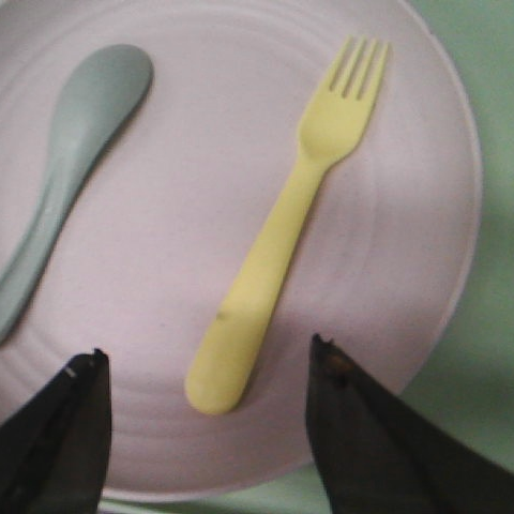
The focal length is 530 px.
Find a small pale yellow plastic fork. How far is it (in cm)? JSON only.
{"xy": [335, 117], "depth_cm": 21.7}
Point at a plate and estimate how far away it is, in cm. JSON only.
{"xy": [169, 213], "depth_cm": 22.3}
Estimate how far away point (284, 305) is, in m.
0.209
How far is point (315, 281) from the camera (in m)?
0.209
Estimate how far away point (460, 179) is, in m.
0.186
